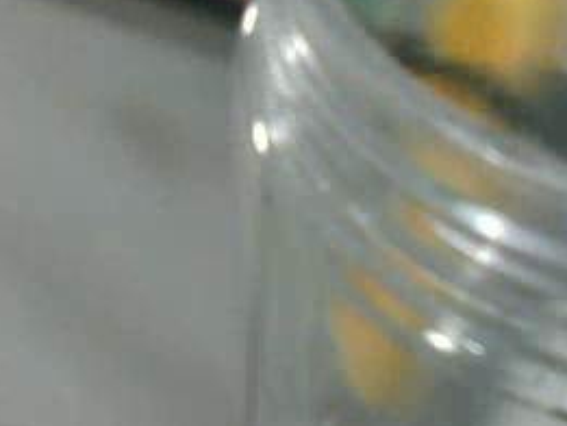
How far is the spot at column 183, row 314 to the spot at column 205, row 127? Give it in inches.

23.9in

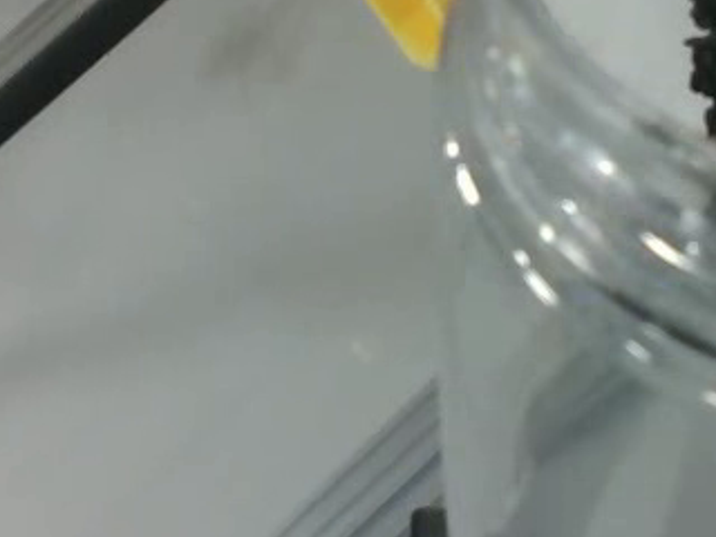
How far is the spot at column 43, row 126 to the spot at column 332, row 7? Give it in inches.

19.8in

